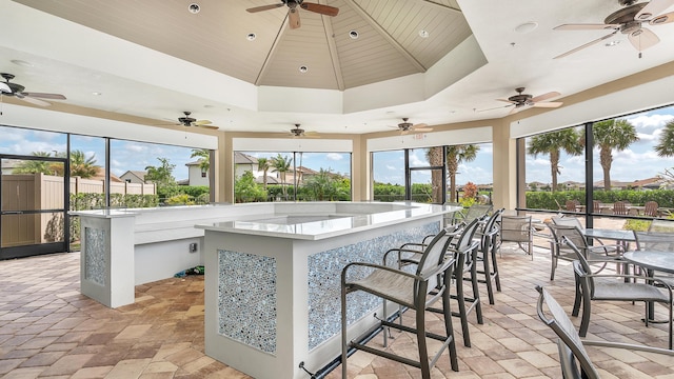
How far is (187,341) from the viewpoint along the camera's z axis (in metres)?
2.62

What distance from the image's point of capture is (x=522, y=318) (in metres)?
3.05

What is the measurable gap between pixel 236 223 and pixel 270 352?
0.90 meters

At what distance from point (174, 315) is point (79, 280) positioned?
2.33m

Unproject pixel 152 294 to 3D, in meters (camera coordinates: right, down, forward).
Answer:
(-2.20, 1.25, 3.84)

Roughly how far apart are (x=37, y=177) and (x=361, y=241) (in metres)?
7.06

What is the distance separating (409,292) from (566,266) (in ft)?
14.9

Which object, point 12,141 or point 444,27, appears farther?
point 12,141

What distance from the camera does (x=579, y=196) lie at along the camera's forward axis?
19.9 ft

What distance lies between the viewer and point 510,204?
7594 millimetres

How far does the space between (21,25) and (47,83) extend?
154 centimetres

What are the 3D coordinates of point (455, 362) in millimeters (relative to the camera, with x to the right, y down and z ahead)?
(803, 1174, 2186)

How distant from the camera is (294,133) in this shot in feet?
25.7

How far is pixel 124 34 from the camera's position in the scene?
4535mm

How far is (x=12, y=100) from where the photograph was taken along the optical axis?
5727 millimetres

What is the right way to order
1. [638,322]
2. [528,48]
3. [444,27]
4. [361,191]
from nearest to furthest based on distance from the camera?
[638,322] < [528,48] < [444,27] < [361,191]

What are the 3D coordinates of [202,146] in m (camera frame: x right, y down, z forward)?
(-3.67, -1.17, 8.82)

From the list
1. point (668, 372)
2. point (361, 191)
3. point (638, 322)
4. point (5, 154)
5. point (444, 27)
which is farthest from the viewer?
point (361, 191)

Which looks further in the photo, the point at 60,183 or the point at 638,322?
the point at 60,183

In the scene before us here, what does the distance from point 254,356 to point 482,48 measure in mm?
4171

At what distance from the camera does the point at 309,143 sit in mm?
9633

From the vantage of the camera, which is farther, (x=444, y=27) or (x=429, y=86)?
(x=429, y=86)

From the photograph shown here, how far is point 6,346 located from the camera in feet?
8.50
